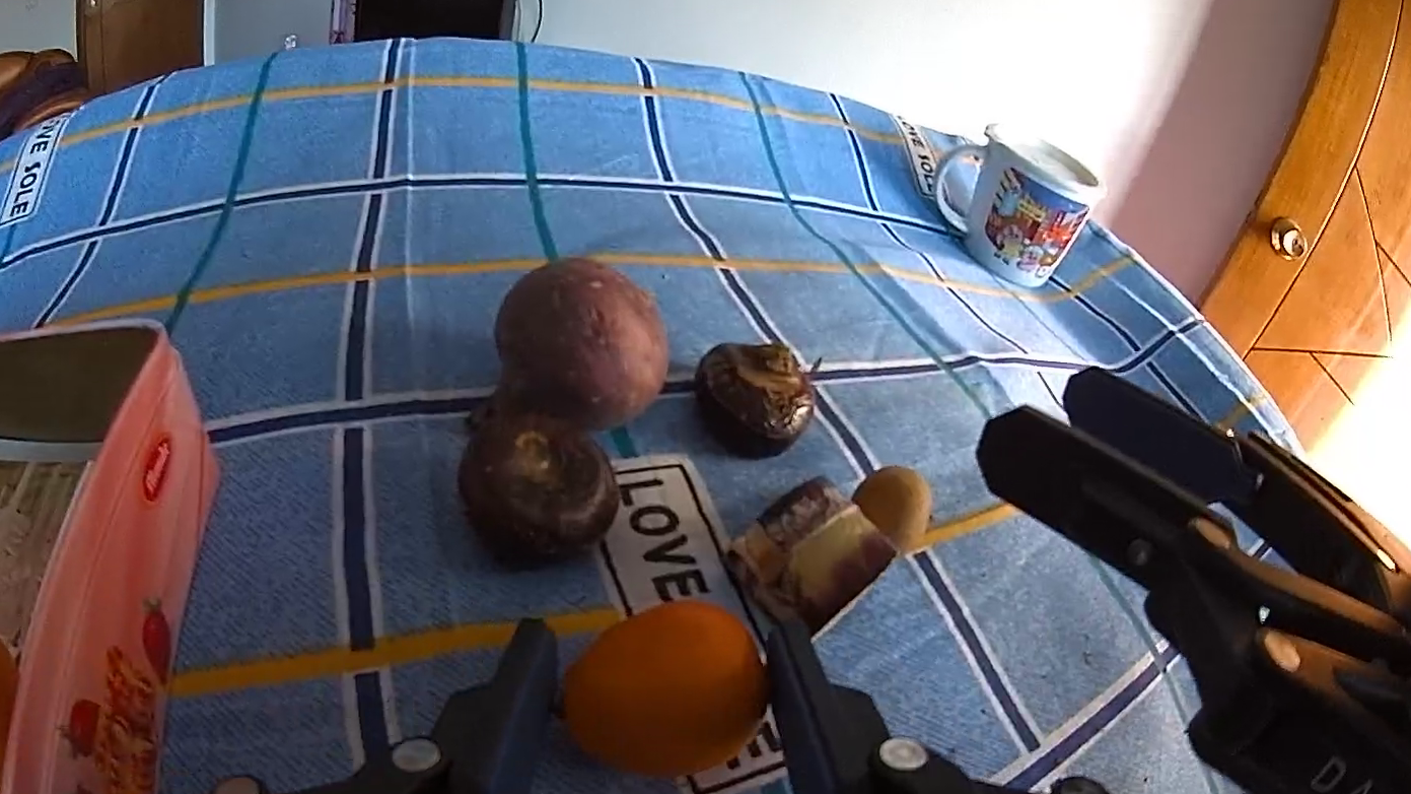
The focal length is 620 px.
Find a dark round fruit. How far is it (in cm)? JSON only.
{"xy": [537, 487], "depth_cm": 13.8}
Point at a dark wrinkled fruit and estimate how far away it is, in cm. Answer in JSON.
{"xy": [755, 396], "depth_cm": 18.1}
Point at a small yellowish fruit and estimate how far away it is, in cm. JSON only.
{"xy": [897, 503], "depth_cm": 16.2}
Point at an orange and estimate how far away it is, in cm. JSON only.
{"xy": [668, 690], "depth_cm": 10.3}
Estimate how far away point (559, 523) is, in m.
0.137
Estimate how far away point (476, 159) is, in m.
0.276
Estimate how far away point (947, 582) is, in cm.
17.2
